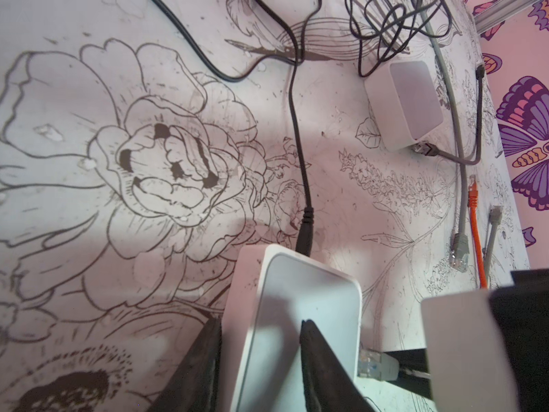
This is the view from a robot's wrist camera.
What is the true 3D distance from the point at [506, 160] to the point at [347, 343] in centimetres? A rough figure will do. Answer: Around 74 cm.
Who is nearer to the camera, the point at [342, 171] or the point at [347, 343]? Answer: The point at [347, 343].
Which one is closer to the lens, the point at [506, 160] or the point at [244, 392], in this image? Answer: The point at [244, 392].
Depth to the point at [10, 346], please. Report lengths in centimetres. A rough figure will do. Answer: Around 6 cm.
What's the camera depth reading for the point at [281, 169] in centimetres? A rough figure will do. Answer: Around 14 cm.
Is the gap between the camera and the point at [295, 95] smaller than 23 cm? Write 1 for yes and 0 for no. Answer: 1
Roughly how far is the point at [244, 392] from the point at [342, 171] in the actual scene in centimetres? A rough figure will do. Answer: Around 14 cm.
